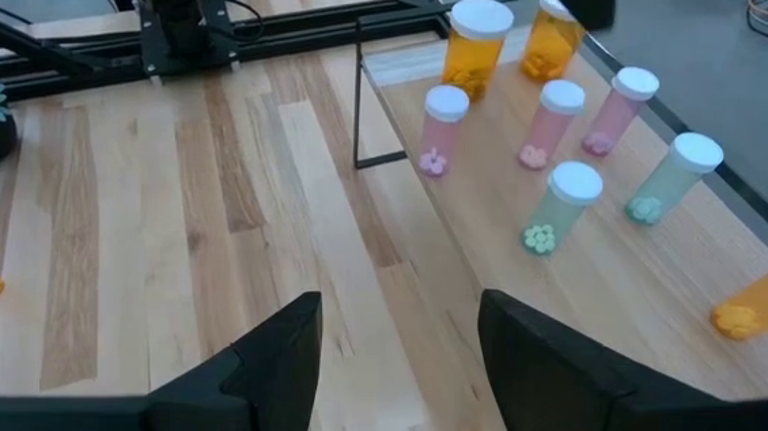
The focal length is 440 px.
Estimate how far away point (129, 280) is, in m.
0.428
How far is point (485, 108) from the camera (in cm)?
36.2
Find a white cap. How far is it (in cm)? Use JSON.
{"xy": [483, 16], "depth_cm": 31.7}
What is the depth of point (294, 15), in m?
0.663
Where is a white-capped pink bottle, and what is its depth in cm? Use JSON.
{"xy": [634, 82], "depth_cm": 28.8}
